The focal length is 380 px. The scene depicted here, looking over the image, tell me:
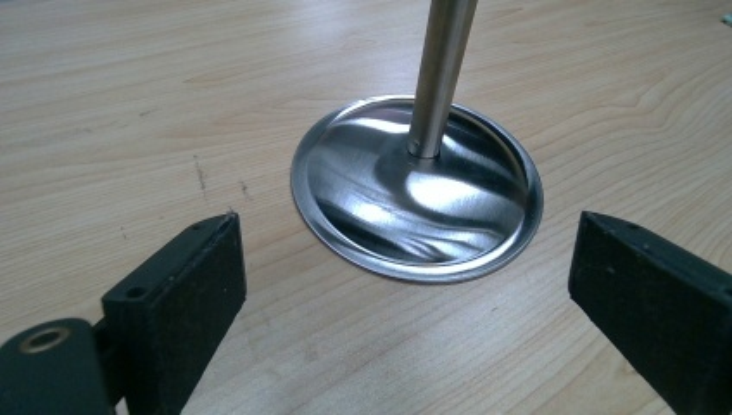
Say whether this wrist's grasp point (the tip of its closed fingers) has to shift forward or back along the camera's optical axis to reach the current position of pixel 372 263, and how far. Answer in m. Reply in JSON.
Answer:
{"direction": "forward", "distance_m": 0.069}

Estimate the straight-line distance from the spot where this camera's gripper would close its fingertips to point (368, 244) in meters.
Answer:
0.076

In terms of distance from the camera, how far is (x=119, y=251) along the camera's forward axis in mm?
184

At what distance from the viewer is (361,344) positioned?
0.530 feet

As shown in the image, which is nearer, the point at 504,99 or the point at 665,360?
the point at 665,360

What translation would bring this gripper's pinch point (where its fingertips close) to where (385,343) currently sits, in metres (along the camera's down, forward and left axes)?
(0.051, 0.049, 0.001)

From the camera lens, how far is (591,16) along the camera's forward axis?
37.2 cm

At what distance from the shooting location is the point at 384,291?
0.178 m

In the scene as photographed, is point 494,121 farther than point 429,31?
Yes

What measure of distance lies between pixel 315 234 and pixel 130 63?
0.700ft

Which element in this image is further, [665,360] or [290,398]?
[290,398]

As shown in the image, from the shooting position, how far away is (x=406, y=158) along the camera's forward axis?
21.9 cm

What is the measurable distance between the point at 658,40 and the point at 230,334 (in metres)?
0.436

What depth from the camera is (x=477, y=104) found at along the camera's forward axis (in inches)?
10.69

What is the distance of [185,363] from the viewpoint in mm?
70

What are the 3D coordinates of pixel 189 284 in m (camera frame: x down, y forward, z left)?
(0.014, 0.070, 0.033)

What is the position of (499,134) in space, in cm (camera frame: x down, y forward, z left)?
(-4.8, 24.4, -8.7)

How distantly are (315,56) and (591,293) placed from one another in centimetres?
27.2

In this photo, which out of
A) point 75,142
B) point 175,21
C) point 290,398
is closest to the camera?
point 290,398

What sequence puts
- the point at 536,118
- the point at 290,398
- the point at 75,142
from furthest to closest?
the point at 536,118 > the point at 75,142 > the point at 290,398

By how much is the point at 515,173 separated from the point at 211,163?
7.13 inches

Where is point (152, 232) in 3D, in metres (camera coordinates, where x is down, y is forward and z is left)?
(0.013, 0.192, 0.110)

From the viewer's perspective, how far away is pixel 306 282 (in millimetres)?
179

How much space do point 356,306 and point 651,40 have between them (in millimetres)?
380

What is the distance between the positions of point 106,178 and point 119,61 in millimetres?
124

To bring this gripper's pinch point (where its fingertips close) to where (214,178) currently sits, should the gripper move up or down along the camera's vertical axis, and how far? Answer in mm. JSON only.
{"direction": "up", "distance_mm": 24}

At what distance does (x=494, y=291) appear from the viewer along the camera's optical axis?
18.0 cm
